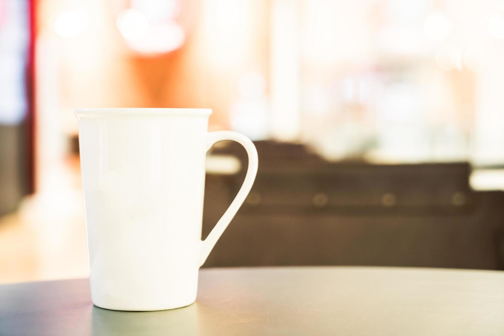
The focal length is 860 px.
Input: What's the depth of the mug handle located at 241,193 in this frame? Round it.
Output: 57 centimeters
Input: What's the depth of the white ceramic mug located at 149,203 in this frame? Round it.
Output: 54 centimeters
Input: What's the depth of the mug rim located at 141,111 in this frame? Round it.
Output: 54 centimeters
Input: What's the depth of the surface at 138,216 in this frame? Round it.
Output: 54 centimeters
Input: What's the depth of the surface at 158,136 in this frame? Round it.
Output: 55 centimeters
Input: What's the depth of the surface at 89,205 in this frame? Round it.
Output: 56 centimeters
